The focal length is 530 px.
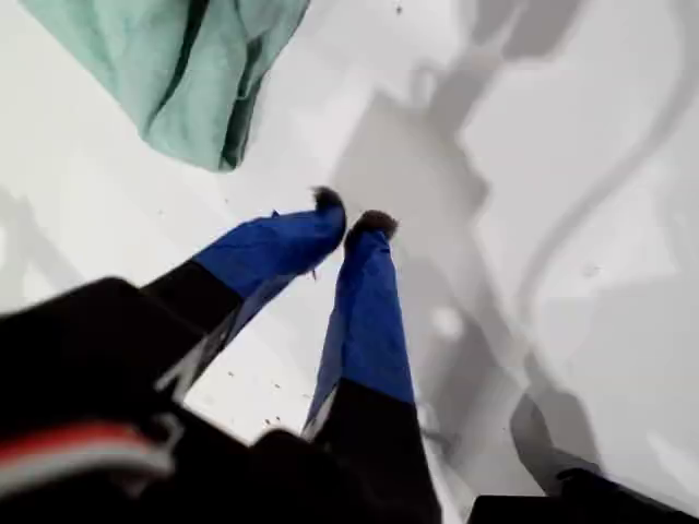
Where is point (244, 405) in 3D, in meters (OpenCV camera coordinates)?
(-0.066, 0.093, 0.345)

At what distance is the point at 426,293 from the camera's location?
0.265m

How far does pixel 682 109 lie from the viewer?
19.7cm

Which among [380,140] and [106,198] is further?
[106,198]

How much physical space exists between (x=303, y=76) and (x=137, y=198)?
0.487 feet

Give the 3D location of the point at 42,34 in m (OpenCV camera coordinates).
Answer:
(-0.191, -0.143, 0.339)

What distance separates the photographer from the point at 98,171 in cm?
35.0

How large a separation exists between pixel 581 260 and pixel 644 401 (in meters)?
0.065

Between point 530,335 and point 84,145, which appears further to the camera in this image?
point 84,145

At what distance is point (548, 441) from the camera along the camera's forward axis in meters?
0.250

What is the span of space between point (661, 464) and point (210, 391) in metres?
0.256

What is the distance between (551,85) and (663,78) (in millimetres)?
38

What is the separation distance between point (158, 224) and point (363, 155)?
0.152 meters

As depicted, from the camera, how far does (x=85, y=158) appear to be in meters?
0.351

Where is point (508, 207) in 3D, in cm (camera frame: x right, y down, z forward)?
(7.1, -2.4, 23.5)

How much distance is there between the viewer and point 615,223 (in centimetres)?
21.6

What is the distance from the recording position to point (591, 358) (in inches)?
9.20

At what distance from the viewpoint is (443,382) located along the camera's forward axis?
0.897 feet

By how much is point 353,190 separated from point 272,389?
0.140 metres

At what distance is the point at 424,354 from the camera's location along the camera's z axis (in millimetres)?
274
